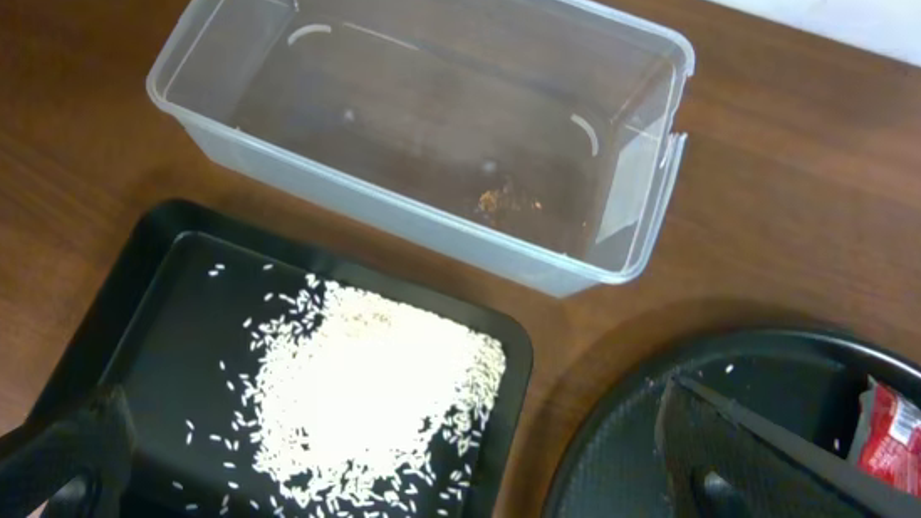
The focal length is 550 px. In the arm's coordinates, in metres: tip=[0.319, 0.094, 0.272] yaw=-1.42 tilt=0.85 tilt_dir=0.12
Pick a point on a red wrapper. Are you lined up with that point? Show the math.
Red wrapper: pixel (894, 431)
Spot straight below the gripper: (380, 431)
Offset right in the picture ≈ 0.333 m
Offset up in the picture ≈ 0.003 m
Picture right, in the arm's axes = (cos(yaw), sin(yaw)) = (cos(-1.42), sin(-1.42)) = (0.150, -0.989)
Picture up, in the arm's axes = (-sin(yaw), cos(yaw)) = (0.989, 0.150)
Move = offset right · picture right + offset up · picture up = 0.333 · (0.150, -0.989) + 0.003 · (0.989, 0.150) = (0.053, -0.329) m
Goal = tip + move = (0.319, 0.094) + (0.053, -0.329) = (0.372, -0.235) m
Distance to move = √(0.053² + (-0.329)²) = 0.333 m
Lined up (within 0.02 m)? 0.333 ≥ 0.02, so no
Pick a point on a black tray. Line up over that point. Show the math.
Black tray: pixel (160, 331)
Spot straight below the gripper: (380, 431)
Offset right in the picture ≈ -0.151 m
Offset up in the picture ≈ 0.061 m
Picture right, in the arm's axes = (cos(yaw), sin(yaw)) = (cos(-1.42), sin(-1.42)) = (0.150, -0.989)
Picture up, in the arm's axes = (-sin(yaw), cos(yaw)) = (0.989, 0.150)
Move = offset right · picture right + offset up · picture up = -0.151 · (0.150, -0.989) + 0.061 · (0.989, 0.150) = (0.038, 0.158) m
Goal = tip + move = (0.319, 0.094) + (0.038, 0.158) = (0.357, 0.252) m
Distance to move = √(0.038² + 0.158²) = 0.163 m
Lined up before the move (within 0.02 m)? 0.163 ≥ 0.02, so no
